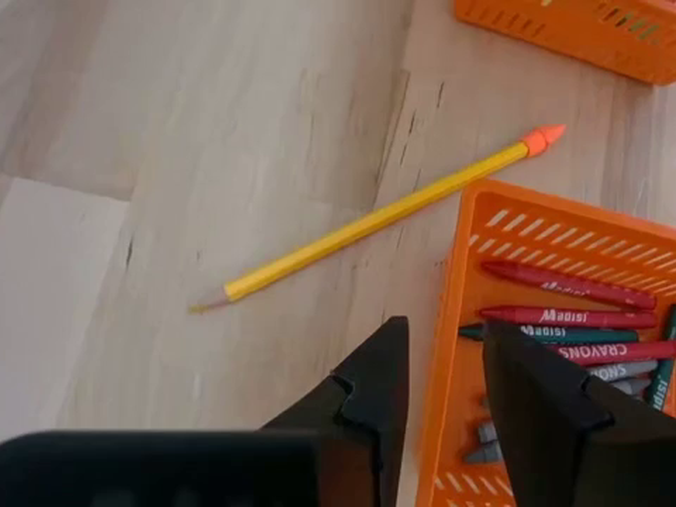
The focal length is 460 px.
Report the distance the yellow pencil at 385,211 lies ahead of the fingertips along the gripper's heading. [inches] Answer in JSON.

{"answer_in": 3.7}

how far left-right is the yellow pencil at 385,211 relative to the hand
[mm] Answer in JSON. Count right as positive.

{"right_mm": -21}

